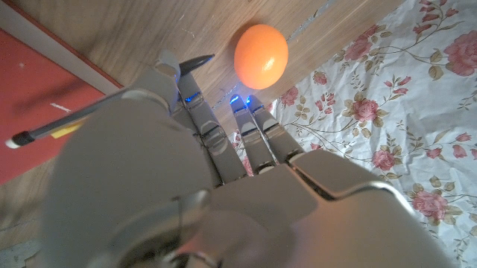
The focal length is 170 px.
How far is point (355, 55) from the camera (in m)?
0.46
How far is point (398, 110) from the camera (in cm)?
40.5
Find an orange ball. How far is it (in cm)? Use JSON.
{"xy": [261, 59], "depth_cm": 20.7}
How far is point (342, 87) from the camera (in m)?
0.47
